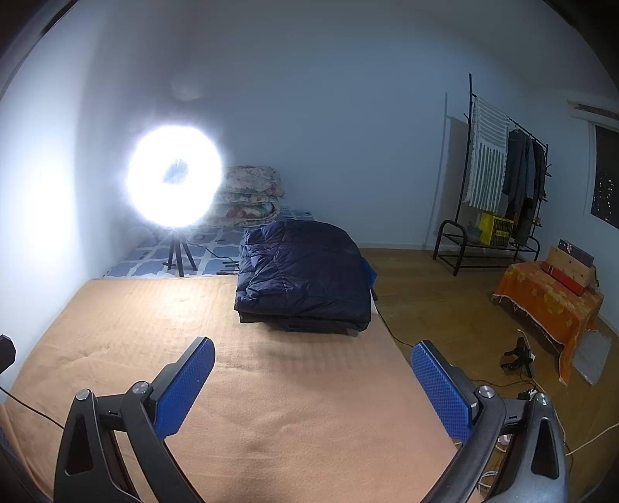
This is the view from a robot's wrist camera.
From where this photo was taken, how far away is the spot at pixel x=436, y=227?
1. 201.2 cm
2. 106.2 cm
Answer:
1
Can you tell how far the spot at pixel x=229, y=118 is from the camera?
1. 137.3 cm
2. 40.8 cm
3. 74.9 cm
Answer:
1
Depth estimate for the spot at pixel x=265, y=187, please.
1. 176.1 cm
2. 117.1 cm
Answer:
2
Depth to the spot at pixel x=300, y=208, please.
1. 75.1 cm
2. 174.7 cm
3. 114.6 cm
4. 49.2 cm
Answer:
2
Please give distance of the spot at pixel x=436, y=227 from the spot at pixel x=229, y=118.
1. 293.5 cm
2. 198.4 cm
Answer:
2
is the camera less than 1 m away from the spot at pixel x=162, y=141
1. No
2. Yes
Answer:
2
